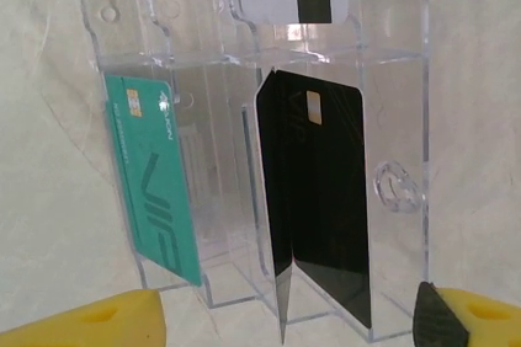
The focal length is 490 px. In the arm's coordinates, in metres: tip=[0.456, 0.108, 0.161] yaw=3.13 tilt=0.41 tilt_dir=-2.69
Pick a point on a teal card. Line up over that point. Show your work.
Teal card: pixel (147, 144)
Going straight down, the gripper lands at: (176, 130)
Error right in the picture ≈ -0.016 m
Error up in the picture ≈ 0.003 m
Picture right, in the arm's axes = (cos(yaw), sin(yaw)) = (cos(3.13), sin(3.13)) = (-1.000, 0.012)
Picture up, in the arm's axes = (-sin(yaw), cos(yaw)) = (-0.012, -1.000)
Move = error right × picture right + error up × picture up = -0.016 × (-1.000, 0.012) + 0.003 × (-0.012, -1.000) = (0.016, -0.003) m
New position = tip + move = (0.456, 0.108) + (0.016, -0.003) = (0.472, 0.105) m
Length of the move = √(0.016² + (-0.003)²) = 0.016 m
Lined up before the move (within 0.02 m)? 0.016 < 0.02, so yes
